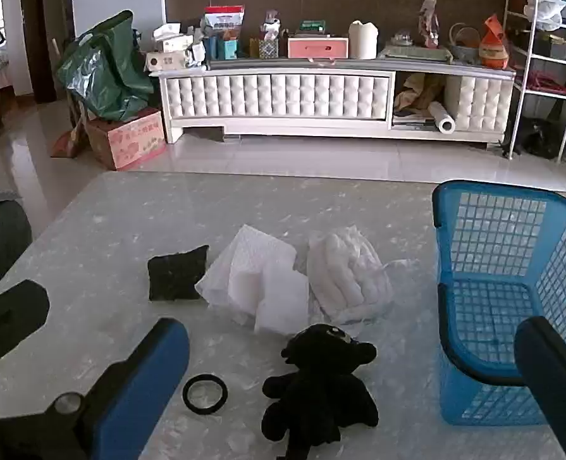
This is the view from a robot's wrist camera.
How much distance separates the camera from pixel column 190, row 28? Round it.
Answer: approximately 6 ft
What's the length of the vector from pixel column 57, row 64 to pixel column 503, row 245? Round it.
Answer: approximately 6 ft
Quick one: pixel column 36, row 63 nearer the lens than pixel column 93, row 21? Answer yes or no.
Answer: no
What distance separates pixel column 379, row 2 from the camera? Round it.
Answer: approximately 5 ft
